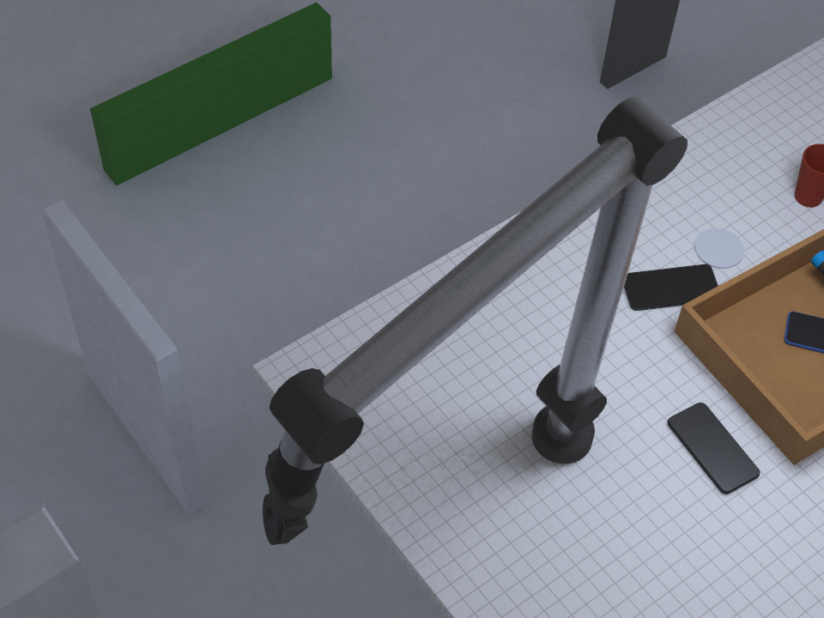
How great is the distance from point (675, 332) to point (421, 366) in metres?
0.43

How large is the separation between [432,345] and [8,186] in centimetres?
239.5

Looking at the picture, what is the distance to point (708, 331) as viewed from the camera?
7.398ft

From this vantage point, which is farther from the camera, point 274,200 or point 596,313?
point 274,200

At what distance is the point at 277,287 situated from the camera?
138.71 inches

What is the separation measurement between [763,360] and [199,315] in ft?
5.25

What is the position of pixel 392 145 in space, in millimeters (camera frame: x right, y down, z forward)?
(-53, -446, 3816)

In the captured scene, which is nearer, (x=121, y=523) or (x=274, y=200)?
(x=121, y=523)

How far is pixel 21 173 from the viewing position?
3.72m

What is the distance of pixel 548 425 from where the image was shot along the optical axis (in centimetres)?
216.8

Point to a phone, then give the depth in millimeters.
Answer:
(668, 286), 2390 millimeters

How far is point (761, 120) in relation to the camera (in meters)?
2.64

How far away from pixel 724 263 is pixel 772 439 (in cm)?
35.3

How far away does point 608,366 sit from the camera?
2300 millimetres

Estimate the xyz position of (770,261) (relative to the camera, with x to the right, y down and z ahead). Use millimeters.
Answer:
(600, -80, 2344)

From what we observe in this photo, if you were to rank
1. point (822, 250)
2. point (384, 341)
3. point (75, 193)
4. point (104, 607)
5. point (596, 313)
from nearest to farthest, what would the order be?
1. point (384, 341)
2. point (596, 313)
3. point (822, 250)
4. point (104, 607)
5. point (75, 193)

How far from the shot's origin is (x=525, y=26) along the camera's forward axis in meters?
4.11

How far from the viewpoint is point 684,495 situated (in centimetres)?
216.4
